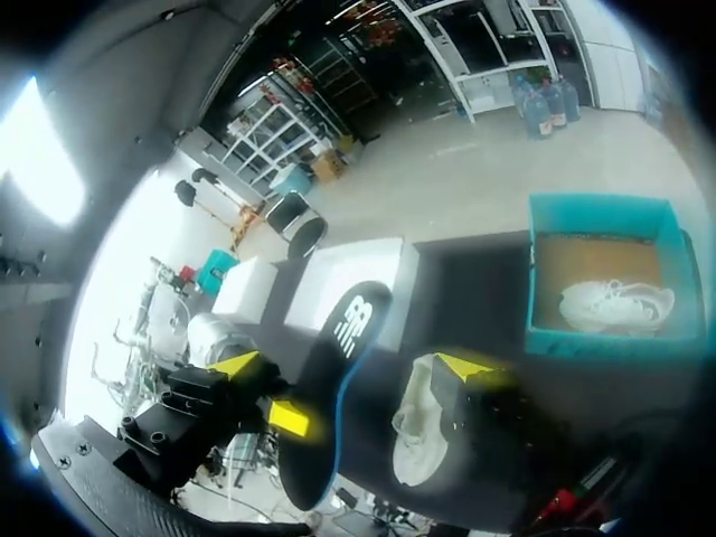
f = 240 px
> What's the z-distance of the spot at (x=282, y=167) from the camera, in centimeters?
381.2
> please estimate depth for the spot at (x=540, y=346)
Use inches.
11.8
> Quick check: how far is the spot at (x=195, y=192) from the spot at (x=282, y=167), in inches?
68.2
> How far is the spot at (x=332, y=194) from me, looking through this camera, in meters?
3.053
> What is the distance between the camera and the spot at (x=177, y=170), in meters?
3.376
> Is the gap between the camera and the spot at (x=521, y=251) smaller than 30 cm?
Nope.
